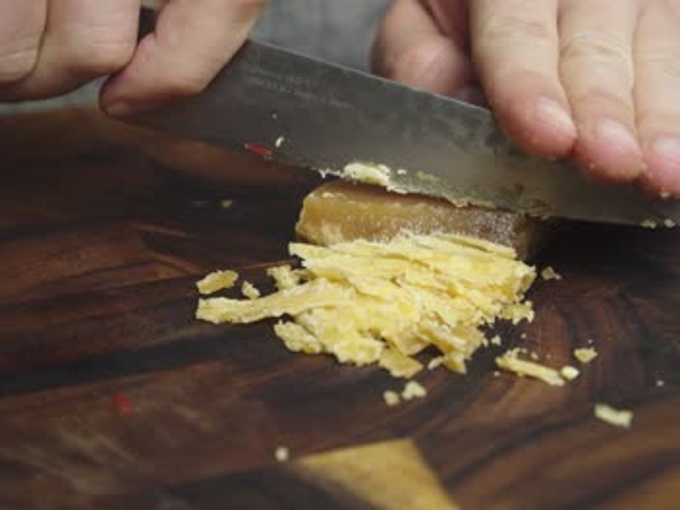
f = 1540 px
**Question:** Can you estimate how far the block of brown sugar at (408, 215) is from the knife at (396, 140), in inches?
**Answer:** Close to 0.8 inches.

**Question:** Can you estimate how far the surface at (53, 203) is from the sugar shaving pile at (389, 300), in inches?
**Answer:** Close to 4.8 inches.

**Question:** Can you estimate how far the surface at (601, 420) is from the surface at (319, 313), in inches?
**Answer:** Close to 3.1 inches.

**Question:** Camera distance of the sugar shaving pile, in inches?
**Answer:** Around 16.1 inches.

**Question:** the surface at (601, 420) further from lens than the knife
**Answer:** no

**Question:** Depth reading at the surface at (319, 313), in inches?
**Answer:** Its depth is about 15.8 inches.

